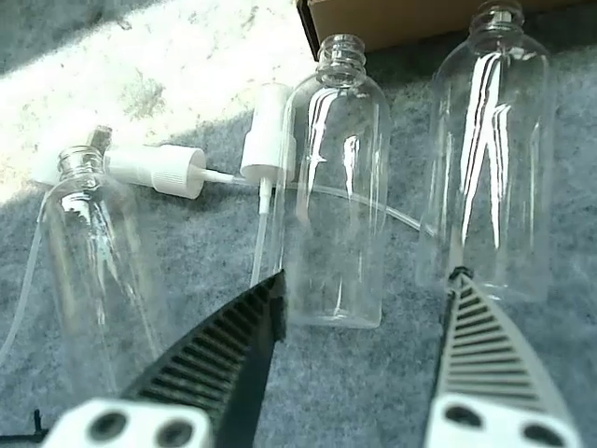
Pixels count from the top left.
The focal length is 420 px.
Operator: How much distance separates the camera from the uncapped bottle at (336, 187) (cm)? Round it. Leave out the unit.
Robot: 18
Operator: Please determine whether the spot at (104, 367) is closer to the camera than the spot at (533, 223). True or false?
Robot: false
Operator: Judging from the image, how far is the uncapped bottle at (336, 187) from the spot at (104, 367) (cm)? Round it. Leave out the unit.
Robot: 13
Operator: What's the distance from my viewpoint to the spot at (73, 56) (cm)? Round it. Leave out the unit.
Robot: 24
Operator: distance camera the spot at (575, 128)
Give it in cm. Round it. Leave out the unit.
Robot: 17
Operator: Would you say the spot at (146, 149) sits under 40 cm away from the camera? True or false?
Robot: true
